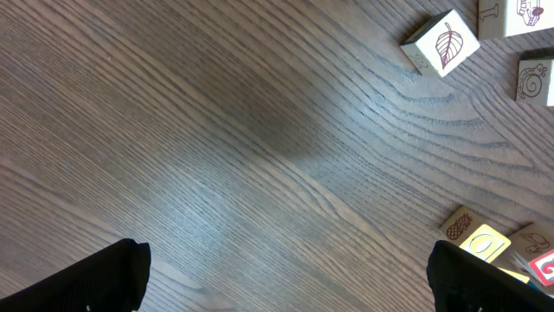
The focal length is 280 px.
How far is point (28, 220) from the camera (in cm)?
27.3
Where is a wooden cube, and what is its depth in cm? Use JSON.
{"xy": [437, 48], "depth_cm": 17.8}
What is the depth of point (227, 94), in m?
0.226
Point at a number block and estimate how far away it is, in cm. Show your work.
Location: (531, 238)
Edges: (531, 224), (531, 273)
Apparent size = 273 - 224 = 49 px
Physical size ≈ 4.2 cm
Distance from the camera = focal length * physical size / apparent size = 280 * 4.2 / 49 = 24.0 cm
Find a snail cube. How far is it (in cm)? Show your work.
Location: (535, 86)
Edges: (534, 59), (534, 103)
Apparent size = 103 - 59 = 44 px
Physical size ≈ 3.0 cm
Distance from the camera = focal length * physical size / apparent size = 280 * 3.0 / 44 = 19.1 cm
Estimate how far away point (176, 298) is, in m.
0.292
